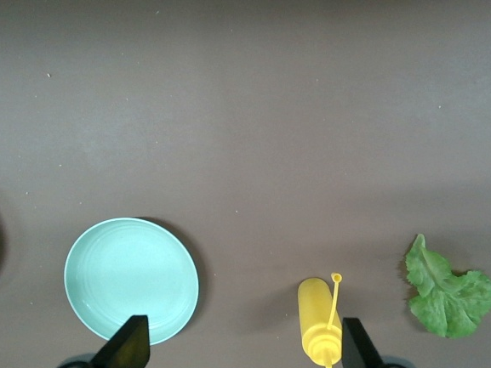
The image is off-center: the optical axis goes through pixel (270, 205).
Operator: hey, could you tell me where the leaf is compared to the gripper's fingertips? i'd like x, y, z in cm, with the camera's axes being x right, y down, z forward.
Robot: [27.4, 8.7, 31.2]
